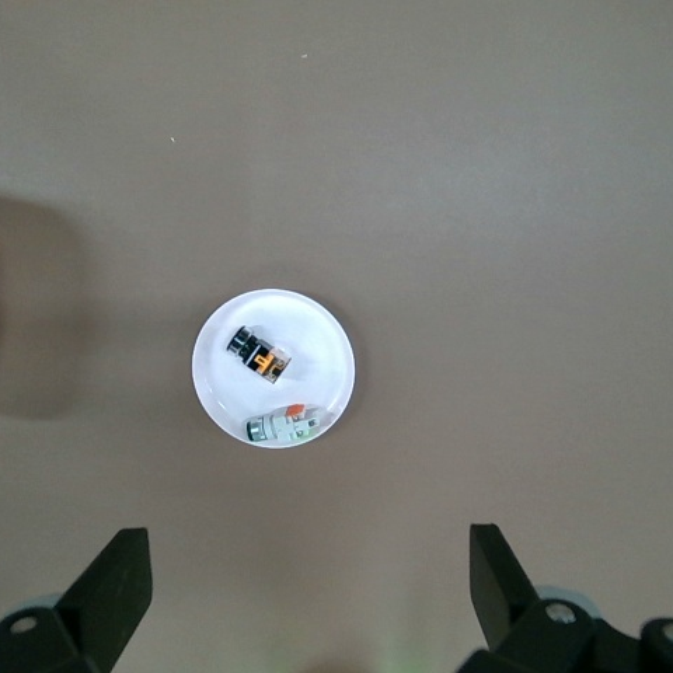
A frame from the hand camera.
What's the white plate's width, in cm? 18.2 cm.
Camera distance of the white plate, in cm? 61.3 cm.
